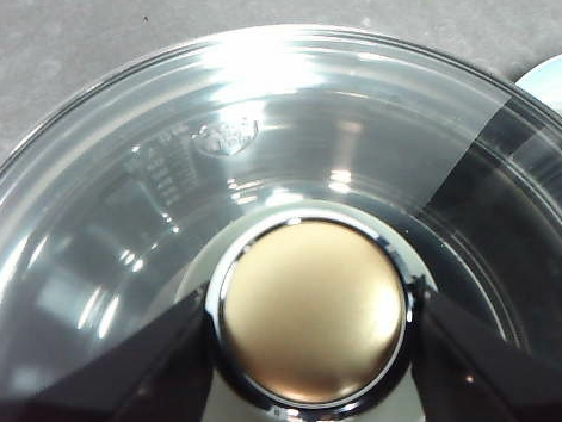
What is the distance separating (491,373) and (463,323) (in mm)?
18

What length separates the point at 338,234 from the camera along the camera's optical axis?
115mm

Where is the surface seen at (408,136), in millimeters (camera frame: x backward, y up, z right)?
(-207, 29, 50)

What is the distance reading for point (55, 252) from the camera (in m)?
0.202

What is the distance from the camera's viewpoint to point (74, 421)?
0.240 feet

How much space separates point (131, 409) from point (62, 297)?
0.424 feet

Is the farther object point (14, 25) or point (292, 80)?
point (14, 25)

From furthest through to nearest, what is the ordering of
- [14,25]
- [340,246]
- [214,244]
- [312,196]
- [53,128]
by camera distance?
[14,25], [312,196], [53,128], [214,244], [340,246]

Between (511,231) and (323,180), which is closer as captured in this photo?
(511,231)

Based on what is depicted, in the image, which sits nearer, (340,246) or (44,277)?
(340,246)

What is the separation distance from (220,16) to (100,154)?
22.0 cm

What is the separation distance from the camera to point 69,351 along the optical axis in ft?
0.673

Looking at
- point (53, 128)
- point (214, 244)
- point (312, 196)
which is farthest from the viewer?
point (312, 196)

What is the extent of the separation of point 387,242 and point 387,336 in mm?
20

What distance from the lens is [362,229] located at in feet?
0.380

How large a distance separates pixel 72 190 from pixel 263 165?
7.1cm

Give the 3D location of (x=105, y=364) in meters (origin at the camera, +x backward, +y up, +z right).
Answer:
(-0.094, -0.025, -0.029)

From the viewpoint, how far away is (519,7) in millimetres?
383

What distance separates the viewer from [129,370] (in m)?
0.092

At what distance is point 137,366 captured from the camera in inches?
3.64

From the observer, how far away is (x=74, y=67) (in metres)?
0.374

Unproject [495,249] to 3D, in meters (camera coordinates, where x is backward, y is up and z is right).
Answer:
(-0.200, -0.015, 0.081)

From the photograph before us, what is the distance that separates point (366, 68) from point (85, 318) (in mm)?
142
